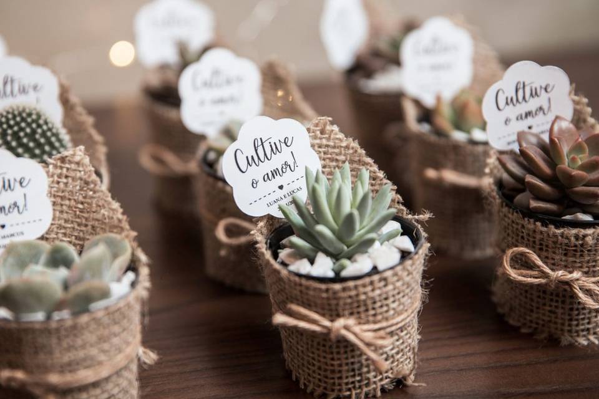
Camera distance of the white paper tag at pixel (269, 164) (metres)? Just the number.
=> 0.409
check: width of the white paper tag at pixel (269, 164) < 0.02 metres? Write 1 for yes and 0 for no.
=> 0
How long would the black plastic pot at pixel (289, 232) be if I held it up to a ruler (metres)? Just the number.
=> 0.059
So how long's the jute twine bow at pixel (346, 330) (metres)? Just the number.
=> 0.043
Where along the depth axis is the black plastic pot at pixel (289, 232), counting from the camera (metres)? Just the number.
=> 0.414
